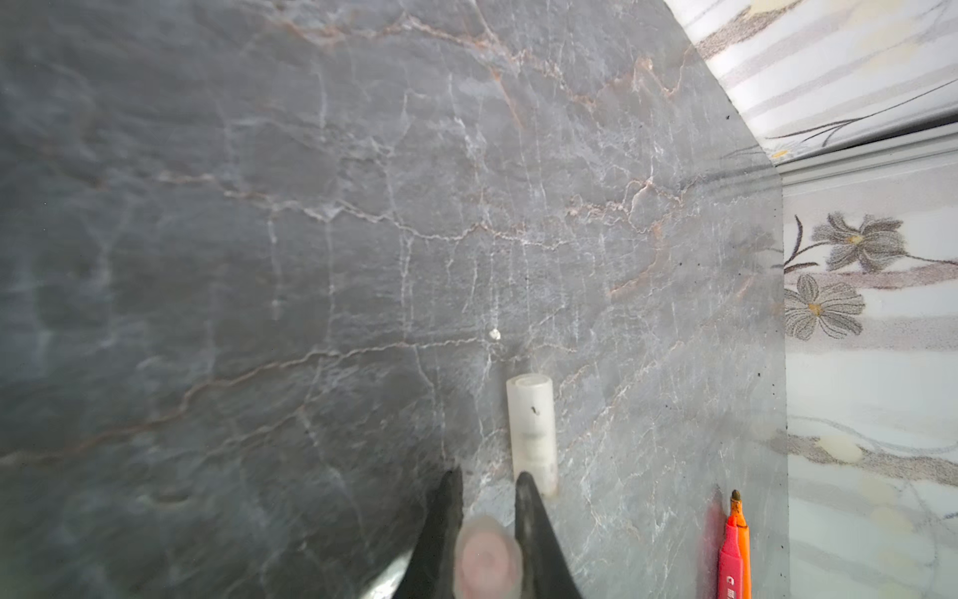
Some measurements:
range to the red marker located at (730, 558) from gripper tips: 0.29 m
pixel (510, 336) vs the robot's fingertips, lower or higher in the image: Higher
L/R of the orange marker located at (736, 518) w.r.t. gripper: Right
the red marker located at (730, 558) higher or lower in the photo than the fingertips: Lower
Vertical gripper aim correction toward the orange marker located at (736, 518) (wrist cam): Down
